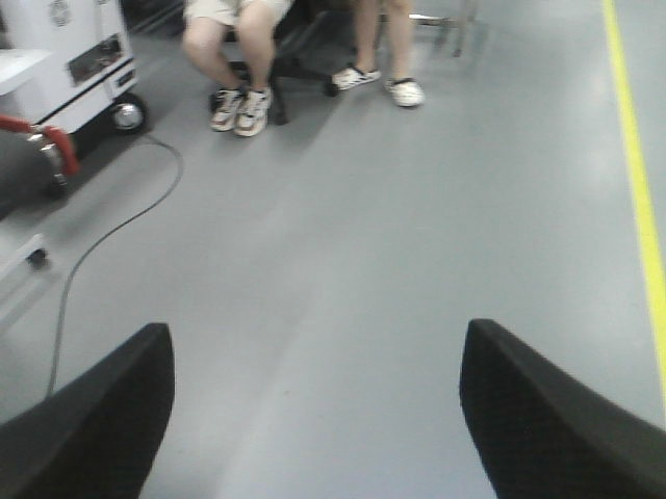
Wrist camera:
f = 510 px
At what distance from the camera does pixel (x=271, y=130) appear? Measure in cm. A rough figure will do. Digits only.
226
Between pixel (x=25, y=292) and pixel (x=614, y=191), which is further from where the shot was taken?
pixel (x=614, y=191)
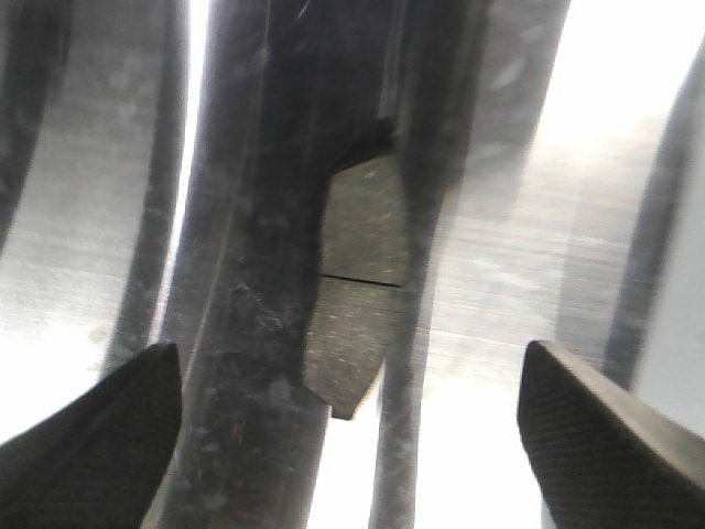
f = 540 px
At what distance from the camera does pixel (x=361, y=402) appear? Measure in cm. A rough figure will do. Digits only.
21
